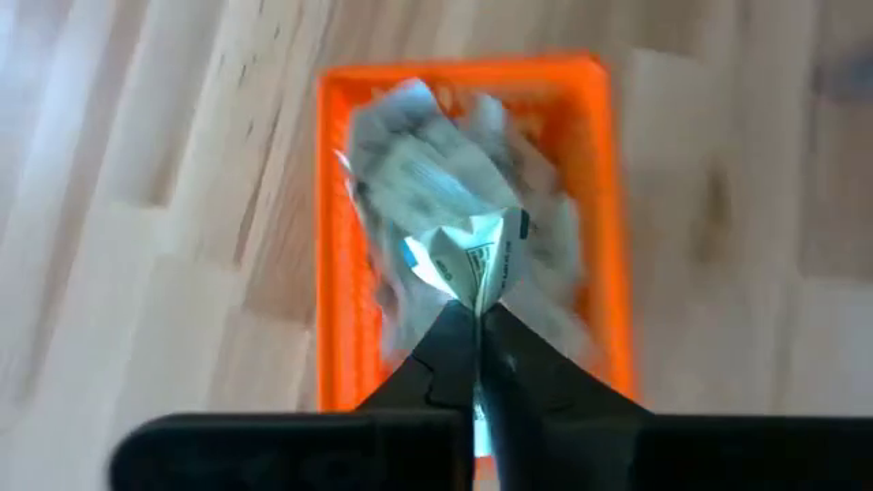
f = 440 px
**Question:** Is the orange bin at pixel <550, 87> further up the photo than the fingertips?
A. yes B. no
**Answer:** A. yes

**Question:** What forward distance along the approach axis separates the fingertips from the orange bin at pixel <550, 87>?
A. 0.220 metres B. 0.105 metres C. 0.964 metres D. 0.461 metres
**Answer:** B. 0.105 metres

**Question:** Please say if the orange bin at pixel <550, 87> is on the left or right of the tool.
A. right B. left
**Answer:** A. right

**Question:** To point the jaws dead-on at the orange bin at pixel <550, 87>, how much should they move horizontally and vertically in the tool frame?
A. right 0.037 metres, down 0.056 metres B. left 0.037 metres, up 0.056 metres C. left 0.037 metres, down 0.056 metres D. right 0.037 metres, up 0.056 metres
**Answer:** D. right 0.037 metres, up 0.056 metres

